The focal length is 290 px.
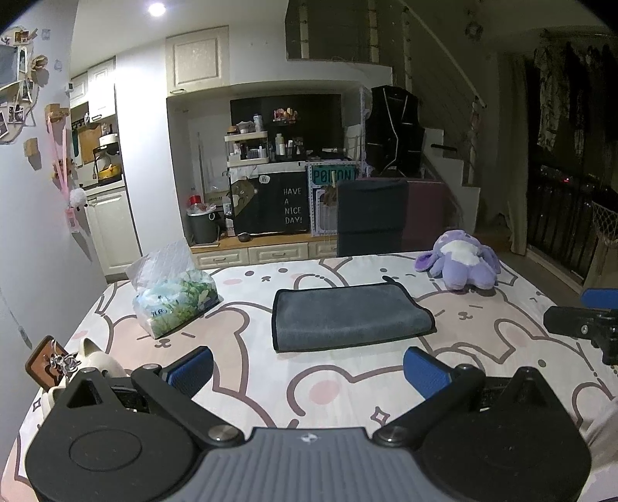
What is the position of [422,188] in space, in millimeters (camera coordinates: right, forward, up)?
(843, 1935, 689)

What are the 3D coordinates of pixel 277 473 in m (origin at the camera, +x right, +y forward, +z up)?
(-0.006, 0.048, -0.038)

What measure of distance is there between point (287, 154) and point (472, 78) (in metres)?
2.088

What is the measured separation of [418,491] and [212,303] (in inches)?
24.22

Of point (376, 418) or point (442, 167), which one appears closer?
point (376, 418)

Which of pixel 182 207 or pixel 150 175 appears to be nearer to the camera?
pixel 150 175

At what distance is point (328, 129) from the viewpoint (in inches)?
89.31

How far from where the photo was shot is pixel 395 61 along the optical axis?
1.662 meters

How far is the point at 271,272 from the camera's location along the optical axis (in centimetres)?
73.9

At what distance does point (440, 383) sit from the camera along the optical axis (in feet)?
0.335

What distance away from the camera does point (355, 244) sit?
1.441m

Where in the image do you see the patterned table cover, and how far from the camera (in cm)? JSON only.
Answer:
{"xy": [247, 378], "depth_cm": 43.5}

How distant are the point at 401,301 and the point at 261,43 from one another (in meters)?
1.993

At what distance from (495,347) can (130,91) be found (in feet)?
8.209

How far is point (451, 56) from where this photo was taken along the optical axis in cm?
158.9

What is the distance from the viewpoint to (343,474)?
4.7 centimetres

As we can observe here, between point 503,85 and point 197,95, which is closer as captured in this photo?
point 197,95

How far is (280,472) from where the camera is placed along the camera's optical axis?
4.8 cm
